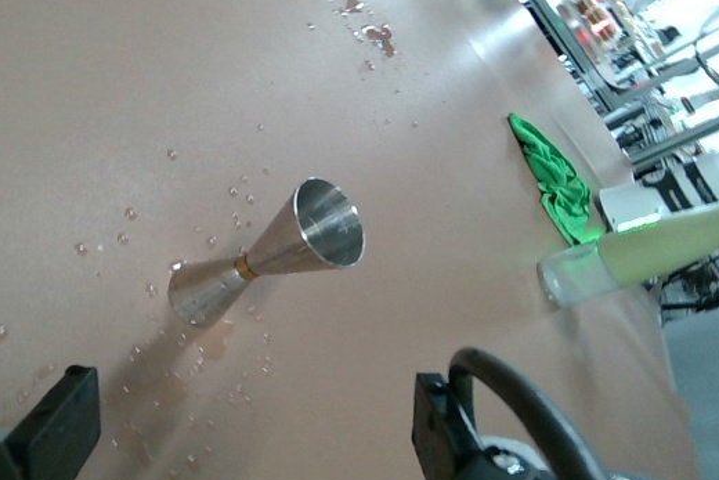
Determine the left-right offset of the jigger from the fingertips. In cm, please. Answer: Something like 1.5 centimeters right.
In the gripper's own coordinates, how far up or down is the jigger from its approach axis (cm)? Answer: Offset is 2.8 centimeters up.
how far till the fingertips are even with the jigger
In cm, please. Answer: 9.0 centimeters along the approach axis.
